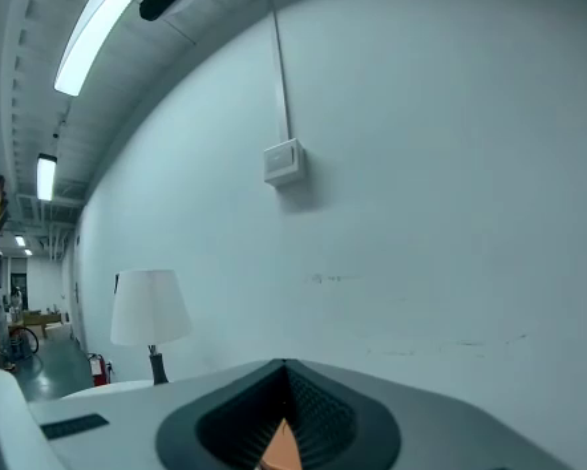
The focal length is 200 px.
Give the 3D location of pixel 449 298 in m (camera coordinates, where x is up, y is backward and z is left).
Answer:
(-0.100, -0.284, -0.267)

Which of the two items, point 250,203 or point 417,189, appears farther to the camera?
point 250,203

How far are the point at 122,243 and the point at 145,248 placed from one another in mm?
362

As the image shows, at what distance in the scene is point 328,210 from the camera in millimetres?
410

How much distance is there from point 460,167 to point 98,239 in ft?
7.134

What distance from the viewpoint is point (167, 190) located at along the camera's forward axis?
0.729 m

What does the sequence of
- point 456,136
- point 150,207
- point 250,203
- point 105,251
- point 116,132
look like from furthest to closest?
point 116,132
point 105,251
point 150,207
point 250,203
point 456,136

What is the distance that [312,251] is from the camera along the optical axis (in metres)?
0.413

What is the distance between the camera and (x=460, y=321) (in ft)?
0.877

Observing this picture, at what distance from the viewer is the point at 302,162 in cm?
43.4

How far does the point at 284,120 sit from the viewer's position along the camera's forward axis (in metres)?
0.486

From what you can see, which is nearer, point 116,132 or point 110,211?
point 110,211

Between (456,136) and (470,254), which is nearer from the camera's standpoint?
(470,254)

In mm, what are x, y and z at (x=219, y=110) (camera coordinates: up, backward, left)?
(447, -640, 254)

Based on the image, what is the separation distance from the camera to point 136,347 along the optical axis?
31.19 inches

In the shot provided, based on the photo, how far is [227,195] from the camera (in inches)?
21.75

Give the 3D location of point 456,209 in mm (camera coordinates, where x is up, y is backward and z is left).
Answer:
(52, -300, -283)

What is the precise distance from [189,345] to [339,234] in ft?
1.971

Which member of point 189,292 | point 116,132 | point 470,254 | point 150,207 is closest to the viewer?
point 470,254

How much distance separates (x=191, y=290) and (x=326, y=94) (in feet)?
2.206

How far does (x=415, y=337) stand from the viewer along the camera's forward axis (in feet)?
0.976

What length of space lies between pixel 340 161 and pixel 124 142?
1.744m

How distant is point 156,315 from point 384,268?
480 millimetres
